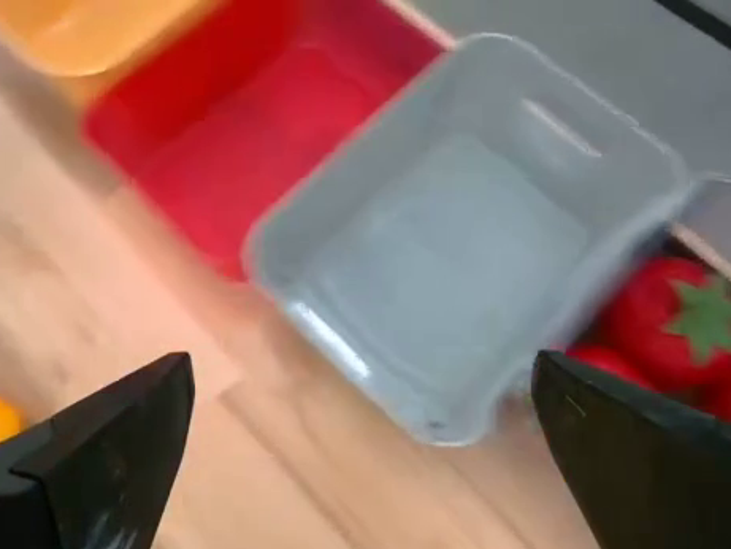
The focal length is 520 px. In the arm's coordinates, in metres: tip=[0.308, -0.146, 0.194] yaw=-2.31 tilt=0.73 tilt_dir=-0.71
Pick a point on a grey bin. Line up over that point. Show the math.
Grey bin: at (468, 302)
Going straight down, the gripper lands at: (342, 444)
Gap right in the picture ≈ 0.077 m
Gap up in the picture ≈ 0.083 m
Picture right, in the arm's axes = (cos(yaw), sin(yaw)) = (cos(-2.31), sin(-2.31)) = (-0.674, -0.739)
Picture up, in the arm's axes = (-sin(yaw), cos(yaw)) = (0.739, -0.674)
Move = gap right × picture right + gap up × picture up = 0.077 × (-0.674, -0.739) + 0.083 × (0.739, -0.674) = (0.009, -0.113) m
Target = tip + move = (0.308, -0.146) + (0.009, -0.113) = (0.317, -0.259) m
Length of the move = √(0.009² + (-0.113)²) = 0.113 m
Lined up before moving (within 0.02 m)? 0.113 ≥ 0.02, so no
